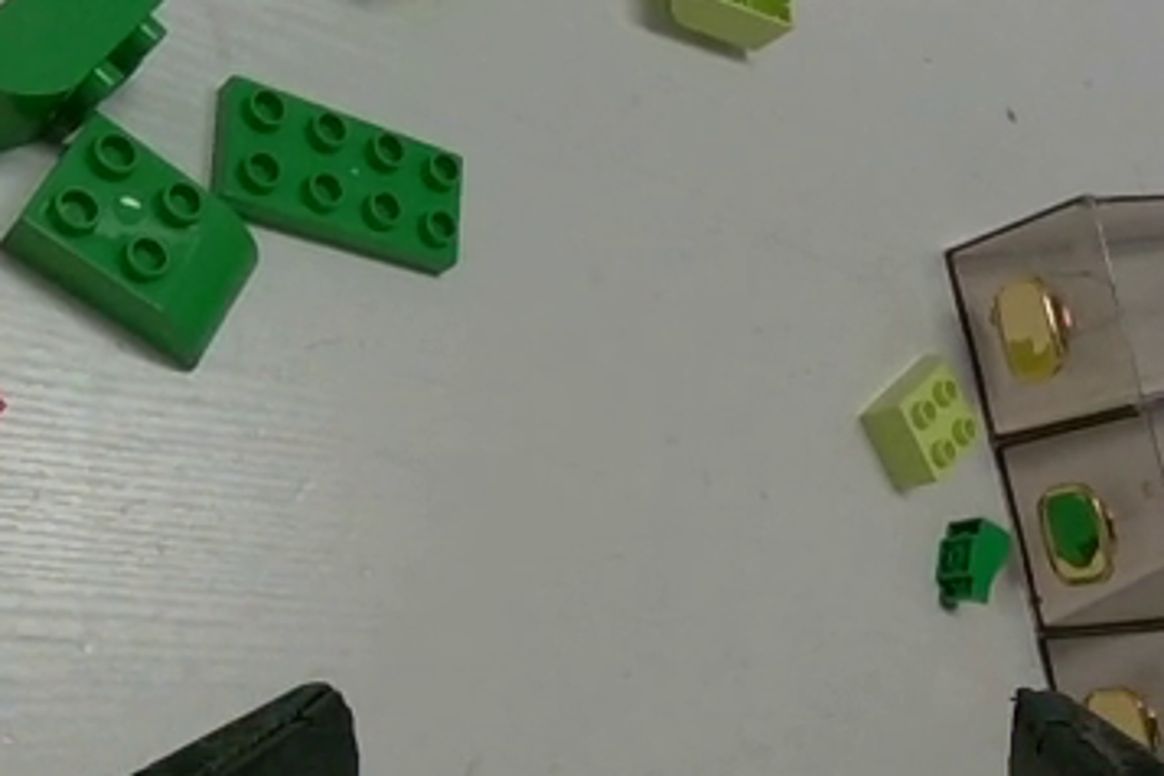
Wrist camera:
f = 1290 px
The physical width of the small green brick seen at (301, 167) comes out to 3.4 cm.
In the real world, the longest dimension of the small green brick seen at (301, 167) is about 6.2 cm.
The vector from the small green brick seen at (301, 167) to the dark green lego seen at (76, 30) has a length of 6.3 cm.
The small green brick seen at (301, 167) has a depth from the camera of 31.6 cm.
